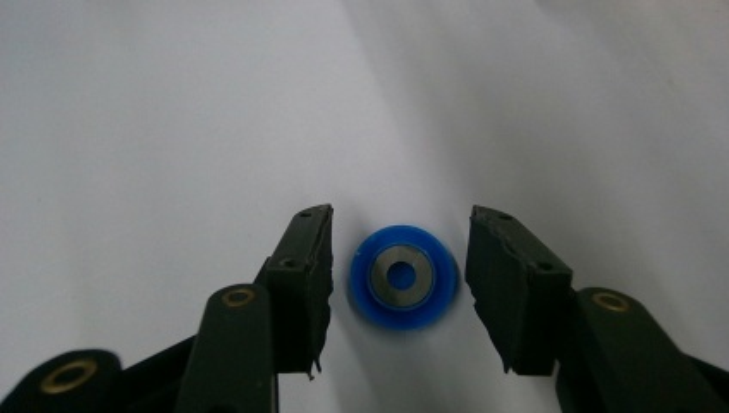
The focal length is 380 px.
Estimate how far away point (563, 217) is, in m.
0.115
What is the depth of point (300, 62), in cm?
13.6
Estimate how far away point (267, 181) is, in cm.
12.4
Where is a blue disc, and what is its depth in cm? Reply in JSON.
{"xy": [403, 272], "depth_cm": 10.7}
